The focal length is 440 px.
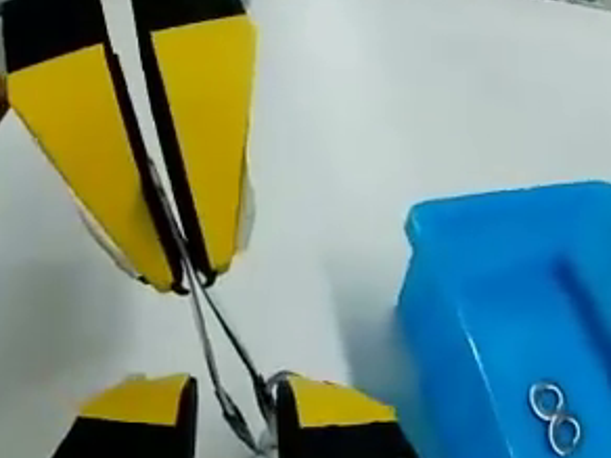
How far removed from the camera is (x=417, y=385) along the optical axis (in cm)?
16.8

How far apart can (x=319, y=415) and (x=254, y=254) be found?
12.9 cm

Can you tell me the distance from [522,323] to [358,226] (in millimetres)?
98

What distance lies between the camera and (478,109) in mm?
330

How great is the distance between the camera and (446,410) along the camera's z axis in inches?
5.74

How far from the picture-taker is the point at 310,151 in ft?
0.906

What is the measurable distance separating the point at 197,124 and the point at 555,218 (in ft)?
0.588

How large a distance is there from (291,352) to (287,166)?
0.124m

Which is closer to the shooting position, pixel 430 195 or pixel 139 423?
pixel 139 423

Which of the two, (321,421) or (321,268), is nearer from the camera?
(321,421)

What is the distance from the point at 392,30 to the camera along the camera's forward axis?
0.446m

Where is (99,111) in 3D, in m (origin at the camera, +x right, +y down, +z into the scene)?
(-0.036, -0.020, 0.069)

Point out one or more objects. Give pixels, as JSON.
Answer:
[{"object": "tweezers", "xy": [222, 348]}]

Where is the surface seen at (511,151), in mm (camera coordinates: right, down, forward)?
(149, -51, 290)

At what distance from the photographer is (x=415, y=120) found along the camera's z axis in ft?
1.022

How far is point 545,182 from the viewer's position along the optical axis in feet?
0.876

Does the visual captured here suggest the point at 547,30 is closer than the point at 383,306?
No

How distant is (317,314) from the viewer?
0.192 metres
